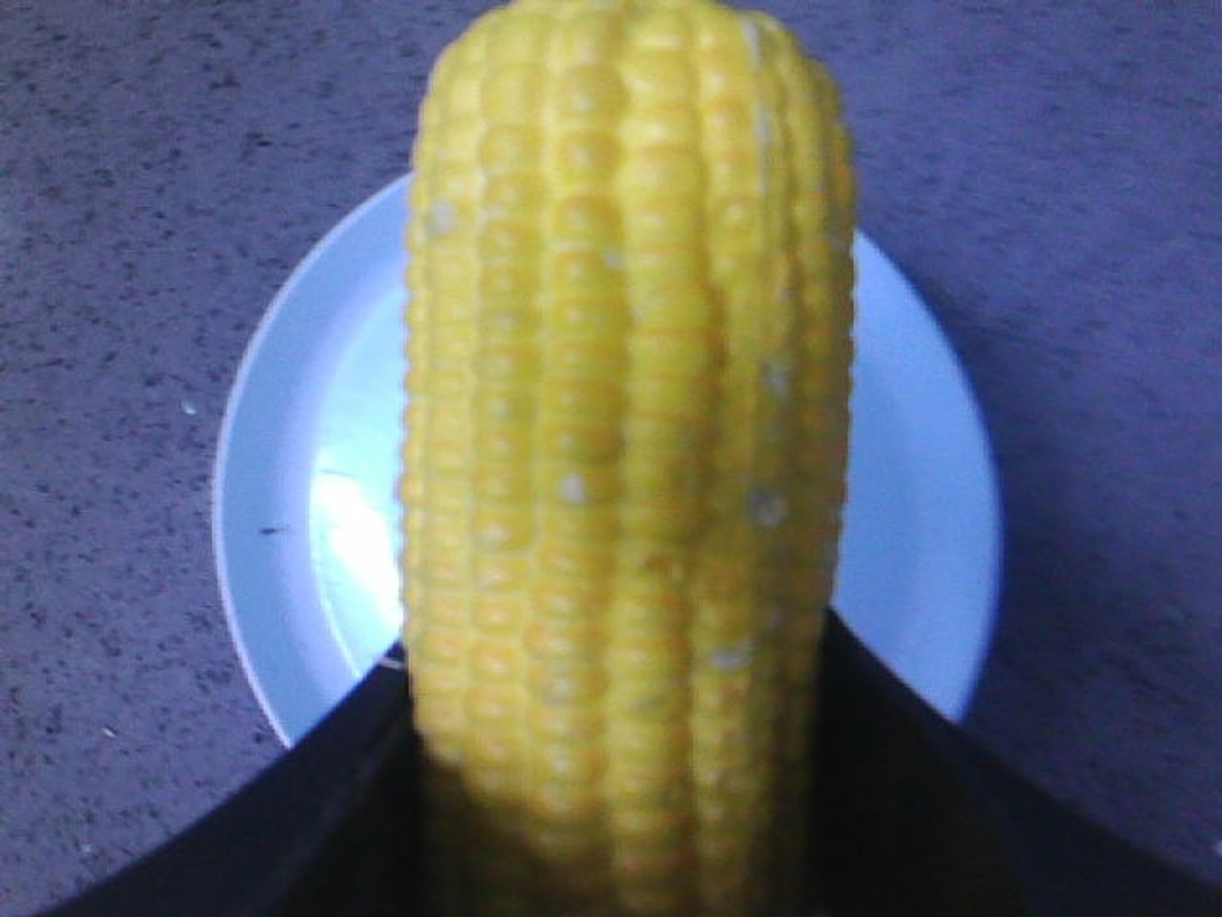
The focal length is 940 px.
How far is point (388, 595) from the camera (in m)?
0.24
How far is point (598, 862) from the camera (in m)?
0.08
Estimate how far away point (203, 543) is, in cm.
25.1
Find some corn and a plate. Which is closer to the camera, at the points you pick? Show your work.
Corn: at (631, 234), depth ≈ 7.6 cm
Plate: at (308, 457), depth ≈ 24.4 cm
Comparison: 7.6 < 24.4
Closer to the camera: corn
